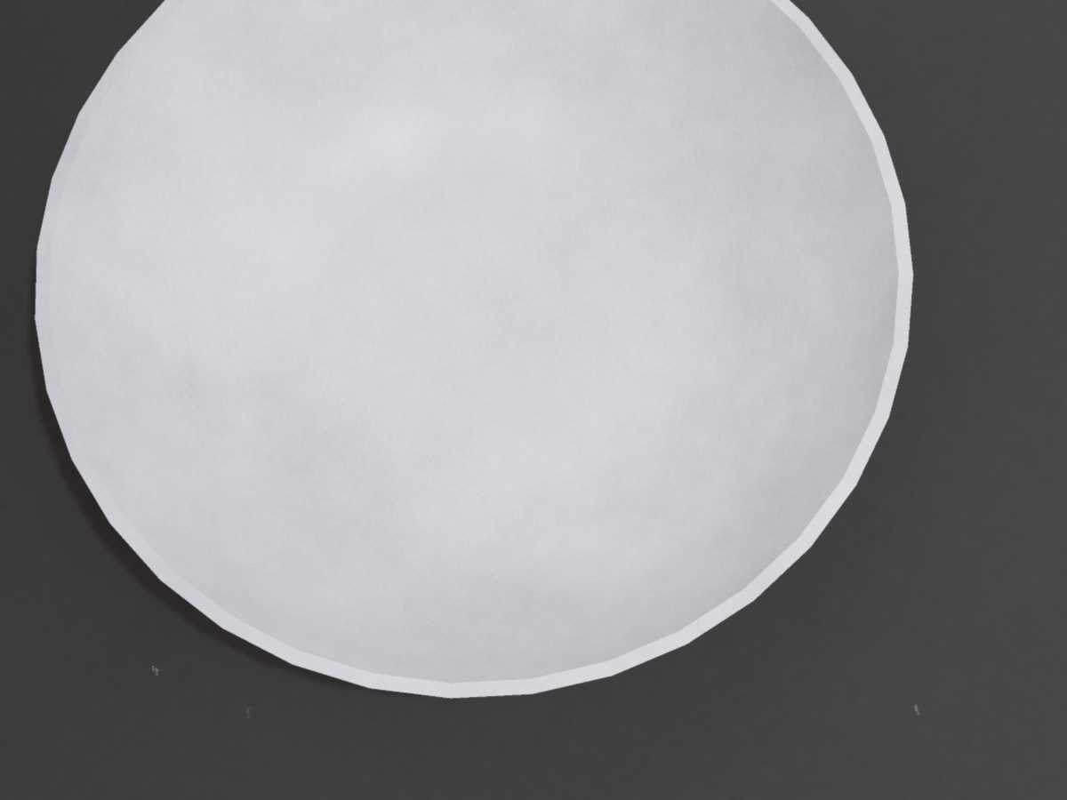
shallower of the point at (515,688) and the bowl at (473,322):
the point at (515,688)
camera-to-point at (511,684) distance:
40.4 cm
the point at (830,701) z distance from camera:
44.7 cm
distance the point at (303,622) to the point at (830,701):
11.8 cm
